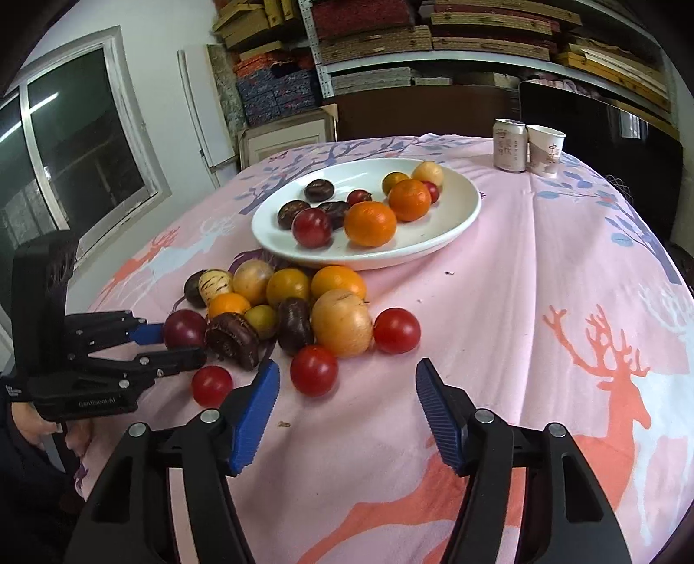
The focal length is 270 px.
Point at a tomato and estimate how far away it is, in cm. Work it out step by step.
Pixel: (396, 328)
Edges: (373, 331), (420, 331)
Apparent size = 420 - 373 = 47 px
True size ≈ 2.9 cm
Distance from the camera = focal length × true size / apparent size = 270 × 2.9 / 47 = 16.7 cm
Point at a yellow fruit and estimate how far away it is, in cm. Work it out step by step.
Pixel: (331, 277)
Edges: (311, 281), (365, 282)
Apparent size = √((365 - 311)² + (282 - 281)²) = 54 px
True size ≈ 3.9 cm
Distance from the camera = focal length × true size / apparent size = 270 × 3.9 / 54 = 19.5 cm
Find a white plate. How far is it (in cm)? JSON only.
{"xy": [456, 208], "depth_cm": 26.2}
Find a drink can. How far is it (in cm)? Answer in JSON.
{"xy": [509, 132], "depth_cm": 31.7}
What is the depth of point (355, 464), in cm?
11.8
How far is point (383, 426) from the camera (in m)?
0.131
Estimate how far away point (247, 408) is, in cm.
8.1
